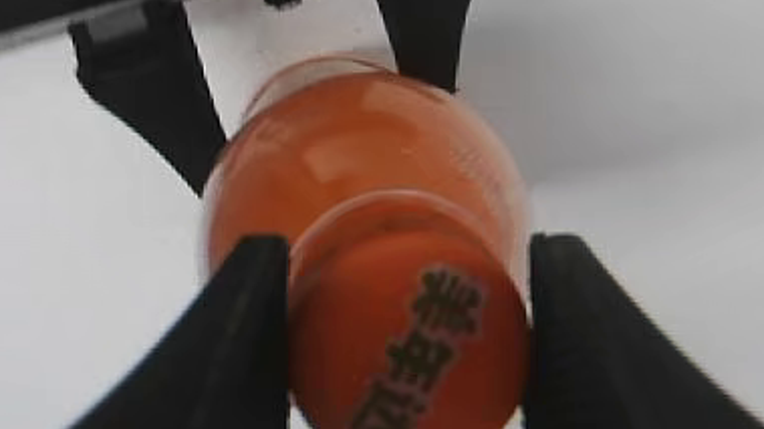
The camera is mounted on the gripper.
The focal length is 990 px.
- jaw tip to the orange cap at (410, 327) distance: 1.2 centimeters
